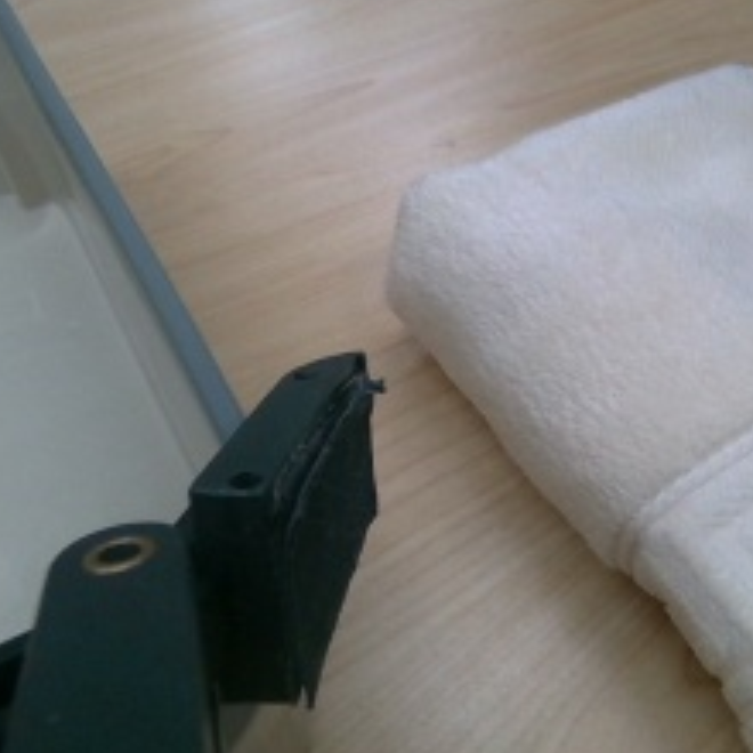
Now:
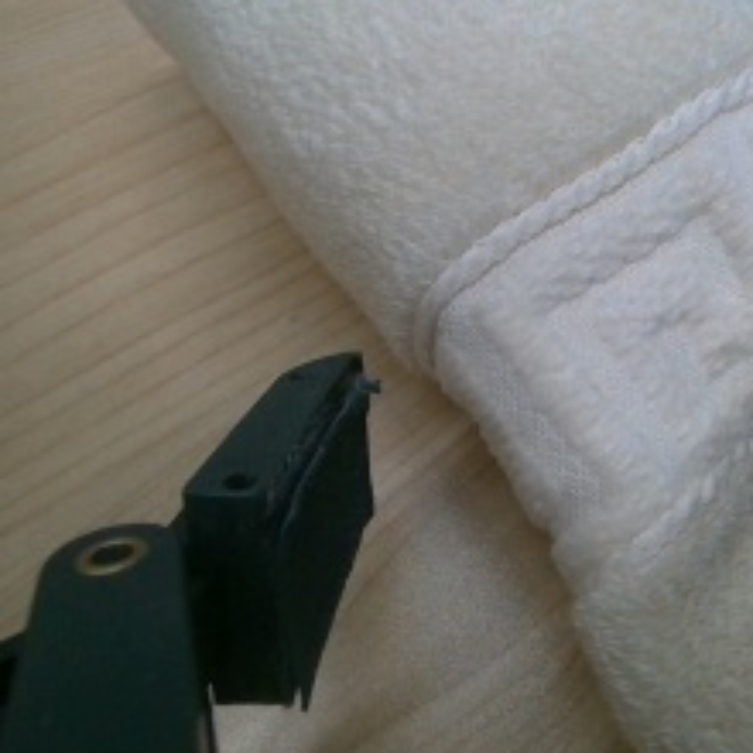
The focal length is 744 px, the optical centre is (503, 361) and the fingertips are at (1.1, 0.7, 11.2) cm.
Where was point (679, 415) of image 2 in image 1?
out of view
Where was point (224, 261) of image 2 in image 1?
[451, 484]
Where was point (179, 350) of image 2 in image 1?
[428, 550]
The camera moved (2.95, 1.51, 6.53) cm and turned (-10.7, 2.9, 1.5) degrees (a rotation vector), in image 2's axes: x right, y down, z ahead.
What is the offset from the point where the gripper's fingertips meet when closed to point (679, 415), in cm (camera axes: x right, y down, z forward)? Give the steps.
Same point in image 1: out of view, so can't triangulate
Depth by eye ≈ 8.7 cm
Right of the camera = (x - centre x) * depth / focal length = (679 - 503) * 8.7 / 744 = 2.1 cm
Down from the camera = (y - centre y) * depth / focal length = (415 - 361) * 8.7 / 744 = 0.6 cm
Offset = (right, down, depth) - fingertips = (2.1, 0.6, 8.7) - (1.1, 0.7, 11.2) = (1.0, -0.1, -2.5) cm
Between the fingers? yes
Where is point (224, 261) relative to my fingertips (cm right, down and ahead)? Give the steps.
Same point in image 1: (451, 484)
Lens distortion: small
Without the rotation = (451, 484) rotated by (10.7, -2.9, -1.5) degrees = (415, 346)
Disparity in x = 415 - 224 = 191 px
Pixels from centre = 415 - 503 = -88 px
Depth = (focal length * move right - pixels from centre * move ahead) / disparity = (744 * 2.95 - (-88) * 6.53) / 191 = (2194.8 - (-574.64)) / 191 = 2769.44 / 191 = 14.5 cm
Right of the camera = (x - centre x) * depth / focal length = (224 - 503) * 14.5 / 744 = -5.4 cm
Down from the camera = (y - centre y) * depth / focal length = (261 - 361) * 14.5 / 744 = -1.9 cm
Offset = (right, down, depth) - fingertips = (-5.4, -1.9, 14.5) - (1.1, 0.7, 11.2) = (-6.5, -2.6, 3.3) cm
Between the fingers? no
